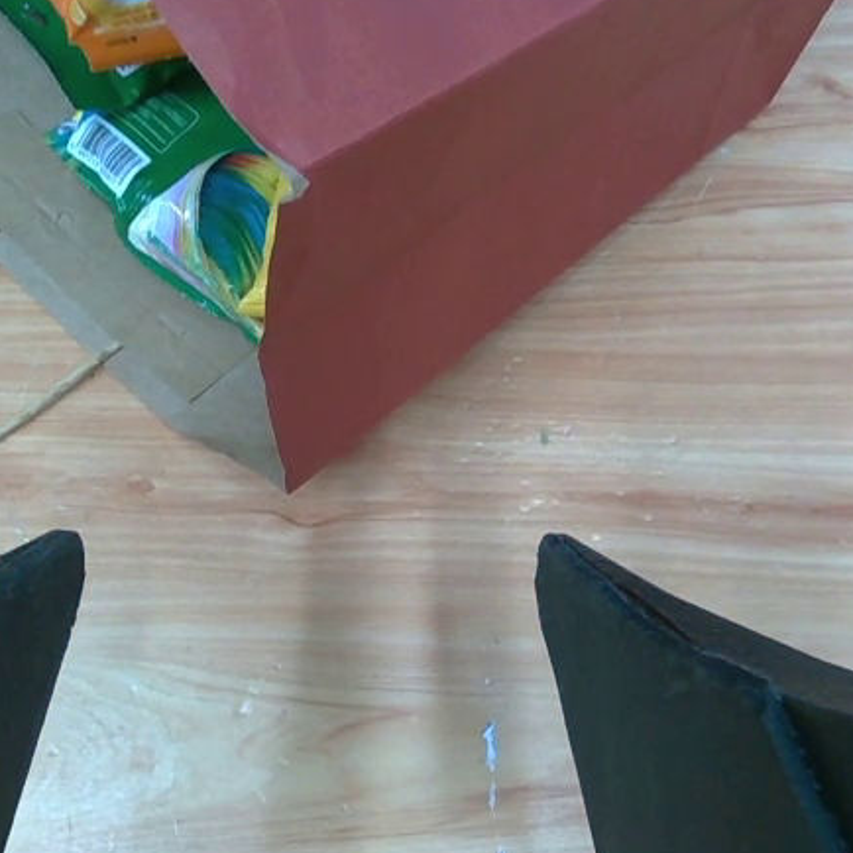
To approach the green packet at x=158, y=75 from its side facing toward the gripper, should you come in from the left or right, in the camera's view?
right

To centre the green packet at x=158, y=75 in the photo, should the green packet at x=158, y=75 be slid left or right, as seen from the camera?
right

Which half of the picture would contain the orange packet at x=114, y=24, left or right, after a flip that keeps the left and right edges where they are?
left

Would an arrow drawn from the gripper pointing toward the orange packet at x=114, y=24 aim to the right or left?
left

